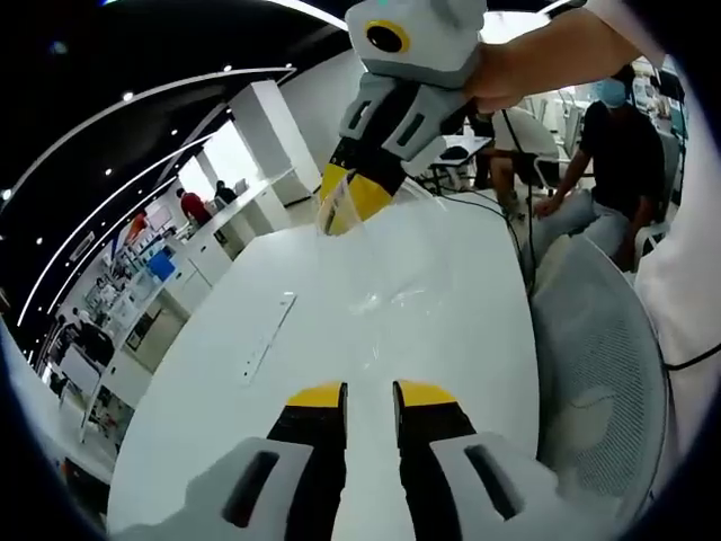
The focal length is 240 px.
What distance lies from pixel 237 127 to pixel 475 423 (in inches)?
224.95

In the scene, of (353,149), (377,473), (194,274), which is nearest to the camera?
(353,149)

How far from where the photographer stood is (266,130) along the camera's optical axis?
3384 millimetres

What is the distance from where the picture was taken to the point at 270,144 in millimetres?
3572

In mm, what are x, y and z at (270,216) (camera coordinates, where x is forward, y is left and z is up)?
(3094, 1338, 748)

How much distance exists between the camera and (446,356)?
1.198 ft

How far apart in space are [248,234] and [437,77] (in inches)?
144.70

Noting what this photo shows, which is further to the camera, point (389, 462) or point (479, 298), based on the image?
point (479, 298)

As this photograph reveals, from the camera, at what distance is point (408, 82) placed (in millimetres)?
126

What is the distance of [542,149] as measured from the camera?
113.7 centimetres

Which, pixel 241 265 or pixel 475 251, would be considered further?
pixel 241 265

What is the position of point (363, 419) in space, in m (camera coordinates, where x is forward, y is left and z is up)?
(0.330, 0.005, -0.240)

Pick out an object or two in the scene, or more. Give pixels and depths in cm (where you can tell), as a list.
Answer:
- white table (225, 383): 48.4 cm
- person (620, 147)
- thin strip (266, 336): 56.9 cm
- clear plastic zip bag (397, 271)
- grey mesh chair (597, 372)

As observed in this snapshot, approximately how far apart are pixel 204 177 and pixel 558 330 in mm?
7004

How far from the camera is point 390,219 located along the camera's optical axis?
797mm

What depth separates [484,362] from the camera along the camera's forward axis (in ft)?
1.07

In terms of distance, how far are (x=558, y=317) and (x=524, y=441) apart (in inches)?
7.74

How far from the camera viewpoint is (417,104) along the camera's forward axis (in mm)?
124
